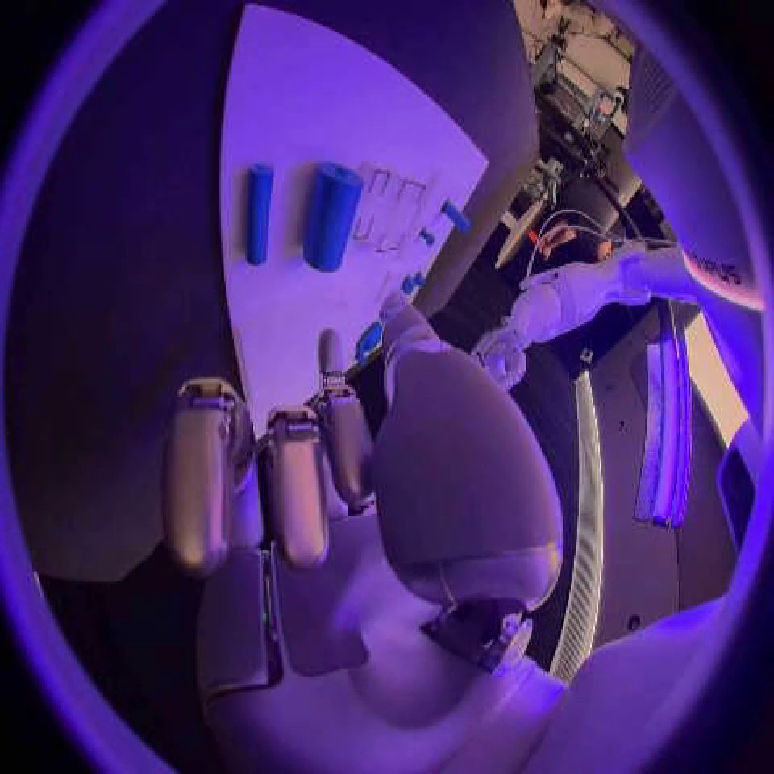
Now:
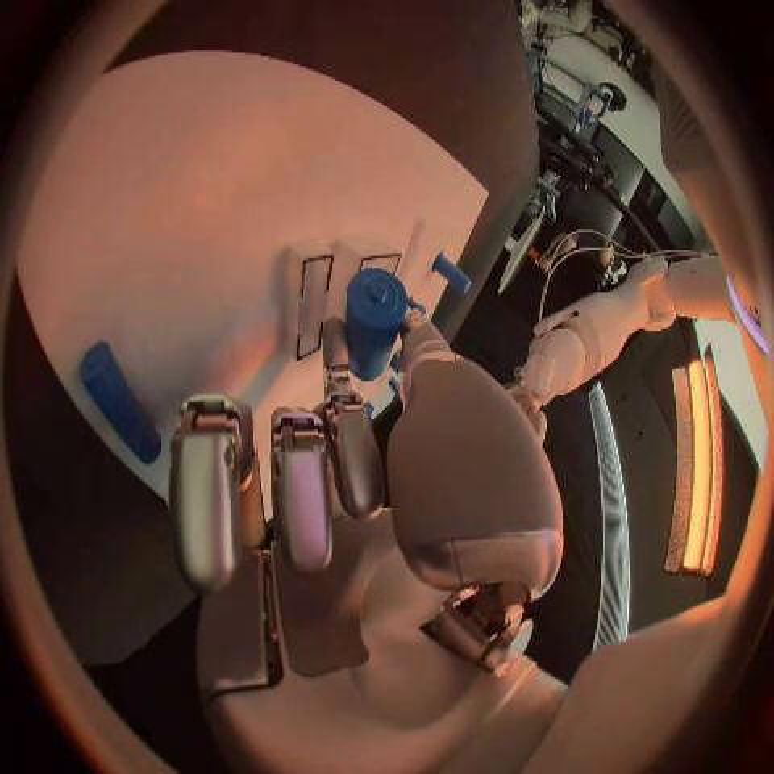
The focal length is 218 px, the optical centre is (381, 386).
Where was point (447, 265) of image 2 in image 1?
[453, 211]
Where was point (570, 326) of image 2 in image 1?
[550, 284]
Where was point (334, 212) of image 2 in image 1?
[389, 148]
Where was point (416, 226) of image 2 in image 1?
[433, 173]
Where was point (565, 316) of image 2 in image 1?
[546, 276]
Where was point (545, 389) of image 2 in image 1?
[524, 332]
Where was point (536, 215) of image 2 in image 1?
[537, 198]
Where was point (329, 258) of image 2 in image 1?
[386, 173]
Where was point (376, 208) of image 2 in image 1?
[411, 153]
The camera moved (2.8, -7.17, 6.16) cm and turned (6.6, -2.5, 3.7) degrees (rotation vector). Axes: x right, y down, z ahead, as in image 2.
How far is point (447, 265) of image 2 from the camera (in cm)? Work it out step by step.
In image 1: (453, 211)
Lens distortion: too large to triangulate
Depth by eye ≈ 20.9 cm
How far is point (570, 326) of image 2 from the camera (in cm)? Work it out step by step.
In image 1: (550, 284)
Lens distortion: too large to triangulate
Depth by eye ≈ 29.5 cm
